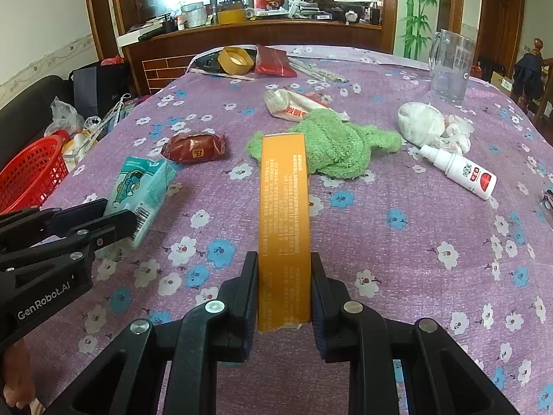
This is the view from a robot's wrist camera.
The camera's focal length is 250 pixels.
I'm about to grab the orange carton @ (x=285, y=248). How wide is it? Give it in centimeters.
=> 2.3 cm
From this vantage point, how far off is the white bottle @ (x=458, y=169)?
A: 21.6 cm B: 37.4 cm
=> A
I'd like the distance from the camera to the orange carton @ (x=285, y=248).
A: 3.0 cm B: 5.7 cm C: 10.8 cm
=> C
